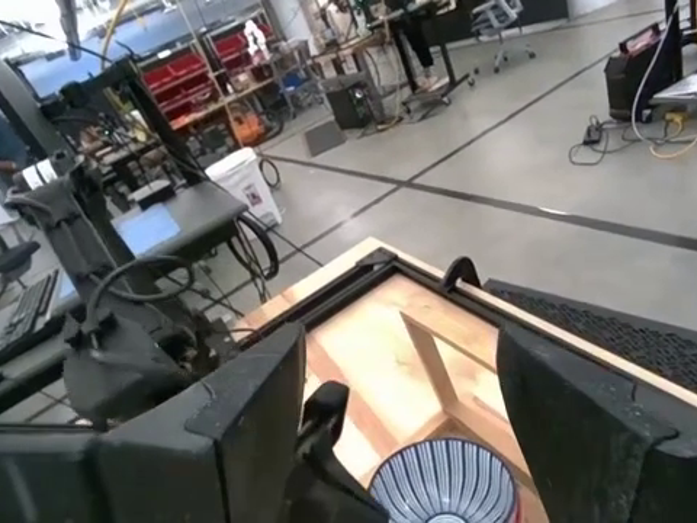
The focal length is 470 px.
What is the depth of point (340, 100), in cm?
540.4
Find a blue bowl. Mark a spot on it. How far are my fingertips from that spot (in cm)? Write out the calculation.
Where the fingertips would meet: pixel (405, 344), depth ≈ 10.9 cm
Blue bowl: pixel (443, 481), depth ≈ 41.5 cm
Forward = object depth − fingertip depth = 41.5 − 10.9 = 30.6 cm
Right of the fingertips ≈ 6.4 cm
Down from the fingertips ≈ 17.4 cm
Total distance = √(forward² + right² + down²) = √(30.6² + 6.4² + 17.4²) = 35.8 cm
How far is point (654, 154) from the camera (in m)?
2.62
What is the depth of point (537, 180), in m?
2.88
